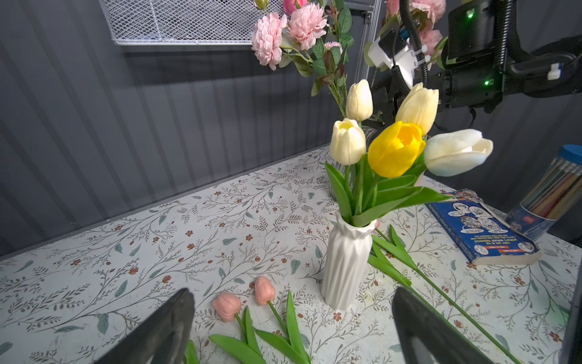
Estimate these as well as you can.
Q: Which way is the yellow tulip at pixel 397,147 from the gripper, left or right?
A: right
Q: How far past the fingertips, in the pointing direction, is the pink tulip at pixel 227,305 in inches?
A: 5.7 inches
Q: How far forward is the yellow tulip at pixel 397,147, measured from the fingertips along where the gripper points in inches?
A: 3.0 inches
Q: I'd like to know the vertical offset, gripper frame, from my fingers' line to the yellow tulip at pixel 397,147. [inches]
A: 1.7 inches up
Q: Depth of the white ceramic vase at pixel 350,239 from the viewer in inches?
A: 10.6 inches
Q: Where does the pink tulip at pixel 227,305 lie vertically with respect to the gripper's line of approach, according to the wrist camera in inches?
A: 8.7 inches down
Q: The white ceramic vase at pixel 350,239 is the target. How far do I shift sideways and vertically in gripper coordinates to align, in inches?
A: 3.1 inches right, then 3.8 inches down
